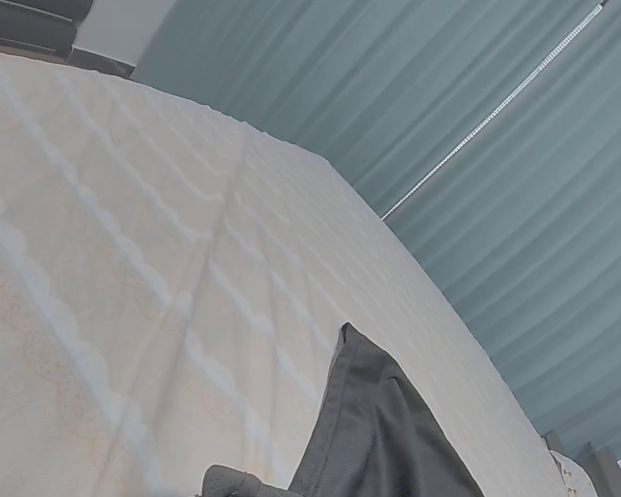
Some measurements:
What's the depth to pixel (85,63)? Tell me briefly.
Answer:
From the viewpoint of this photo, pixel (85,63) is 1.68 m away.
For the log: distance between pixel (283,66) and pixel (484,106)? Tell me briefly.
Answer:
Straight-line distance, pixel (283,66) to pixel (484,106): 0.90 m.
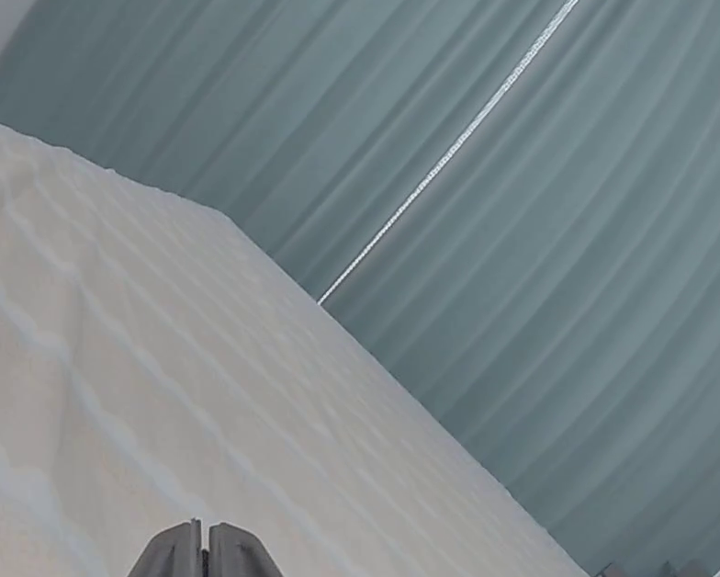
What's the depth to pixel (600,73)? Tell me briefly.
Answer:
From the viewpoint of this photo, pixel (600,73) is 1.37 m away.
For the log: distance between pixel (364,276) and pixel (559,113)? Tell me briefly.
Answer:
Straight-line distance, pixel (364,276) to pixel (559,113): 0.75 m.
